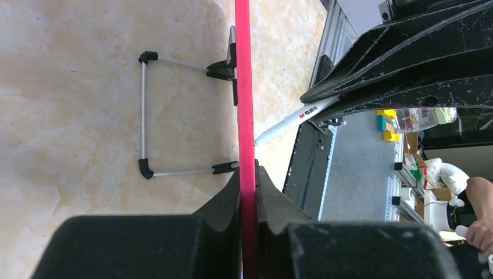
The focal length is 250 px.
the white marker at pixel x=292, y=121 left or right of hand:
right
fingertips to the pink strip at pixel x=247, y=167:
4.5 cm
